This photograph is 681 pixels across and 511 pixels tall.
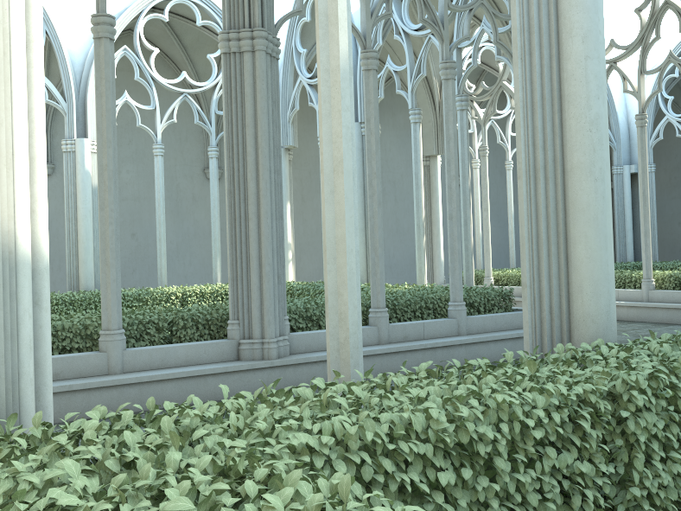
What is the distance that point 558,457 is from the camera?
129 inches

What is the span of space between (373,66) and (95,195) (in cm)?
864

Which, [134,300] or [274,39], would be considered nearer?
[274,39]

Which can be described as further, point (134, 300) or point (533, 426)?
point (134, 300)

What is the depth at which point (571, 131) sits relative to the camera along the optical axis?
4.63 m

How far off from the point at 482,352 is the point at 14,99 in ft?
26.0

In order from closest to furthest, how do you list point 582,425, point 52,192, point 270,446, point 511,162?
point 270,446 < point 582,425 < point 52,192 < point 511,162

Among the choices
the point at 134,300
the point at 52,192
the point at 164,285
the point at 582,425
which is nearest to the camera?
the point at 582,425

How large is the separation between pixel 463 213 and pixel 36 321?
32.8ft

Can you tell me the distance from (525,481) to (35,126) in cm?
248

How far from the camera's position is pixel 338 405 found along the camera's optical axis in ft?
11.0

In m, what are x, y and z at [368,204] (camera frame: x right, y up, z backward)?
(0.36, 0.64, -9.65)

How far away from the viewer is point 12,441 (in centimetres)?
281

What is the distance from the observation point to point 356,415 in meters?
2.87

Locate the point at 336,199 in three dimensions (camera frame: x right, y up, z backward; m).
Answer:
(-0.02, 0.29, -3.97)

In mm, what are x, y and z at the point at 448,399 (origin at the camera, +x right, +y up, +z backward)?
(430, -575, -3065)

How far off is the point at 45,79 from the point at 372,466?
14.9 m

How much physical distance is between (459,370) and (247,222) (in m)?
5.04

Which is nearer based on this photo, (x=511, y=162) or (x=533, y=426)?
(x=533, y=426)

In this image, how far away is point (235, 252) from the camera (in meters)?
8.65

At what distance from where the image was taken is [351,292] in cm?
396

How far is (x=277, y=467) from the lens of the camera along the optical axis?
218 cm

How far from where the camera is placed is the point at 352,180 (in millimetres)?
3974
